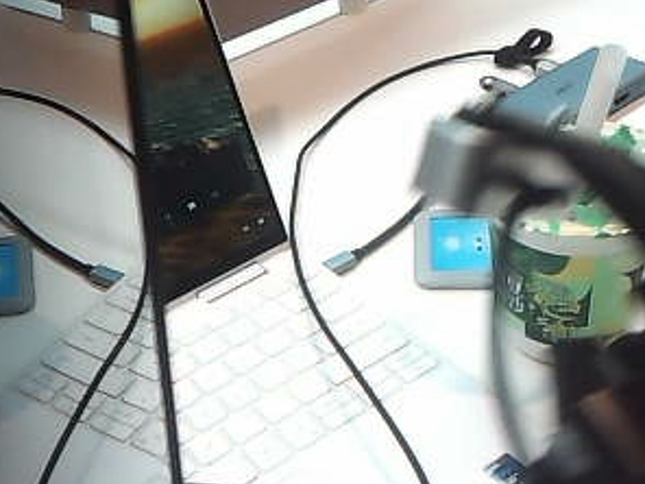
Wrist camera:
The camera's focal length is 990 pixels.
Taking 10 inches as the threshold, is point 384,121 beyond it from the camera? Yep
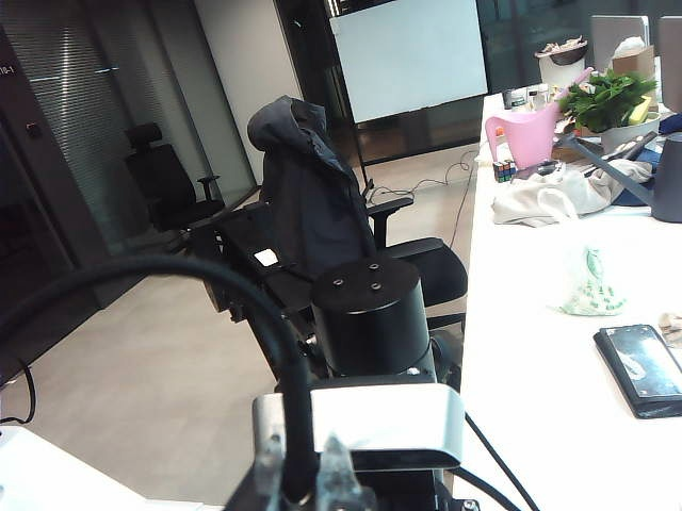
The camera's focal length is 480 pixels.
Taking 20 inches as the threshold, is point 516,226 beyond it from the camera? Yep
